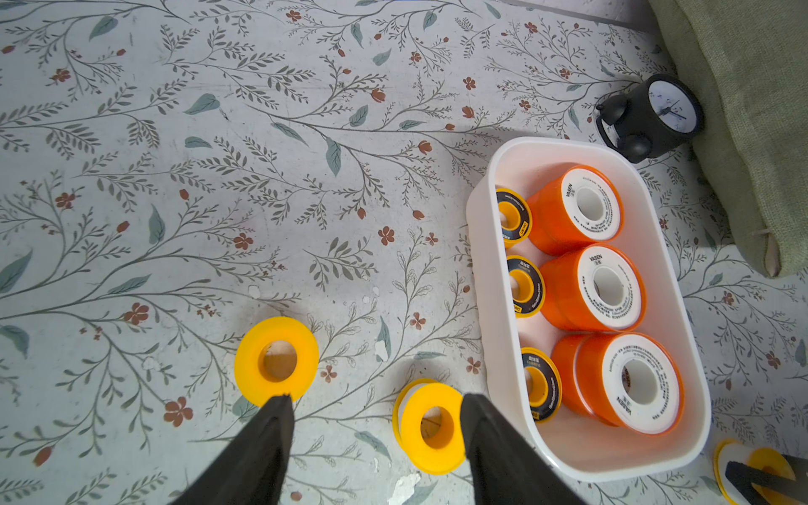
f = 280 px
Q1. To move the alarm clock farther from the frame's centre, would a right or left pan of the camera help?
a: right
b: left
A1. b

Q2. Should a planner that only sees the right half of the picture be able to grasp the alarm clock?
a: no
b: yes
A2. b

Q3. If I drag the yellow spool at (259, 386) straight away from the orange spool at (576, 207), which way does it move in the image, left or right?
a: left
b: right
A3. a

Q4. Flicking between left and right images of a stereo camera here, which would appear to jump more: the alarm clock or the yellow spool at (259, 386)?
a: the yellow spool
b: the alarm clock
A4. a

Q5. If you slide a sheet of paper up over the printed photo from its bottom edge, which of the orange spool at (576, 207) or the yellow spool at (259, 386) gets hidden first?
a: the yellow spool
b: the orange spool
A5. a

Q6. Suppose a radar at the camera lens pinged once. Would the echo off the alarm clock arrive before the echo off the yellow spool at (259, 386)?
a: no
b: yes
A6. a

